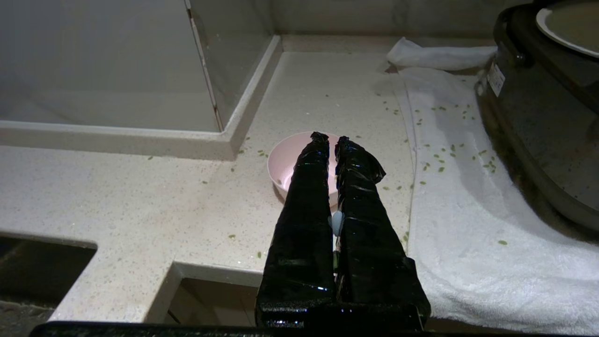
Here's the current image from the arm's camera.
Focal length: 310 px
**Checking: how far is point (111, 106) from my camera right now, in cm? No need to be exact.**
Approximately 45 cm.

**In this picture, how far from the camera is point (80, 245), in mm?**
Approximately 400 mm.

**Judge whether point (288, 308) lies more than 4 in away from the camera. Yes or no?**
No.

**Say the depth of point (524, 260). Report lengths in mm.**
Approximately 337 mm.

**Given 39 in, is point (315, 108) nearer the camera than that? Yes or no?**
Yes.

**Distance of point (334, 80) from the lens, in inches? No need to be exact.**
Approximately 26 in.

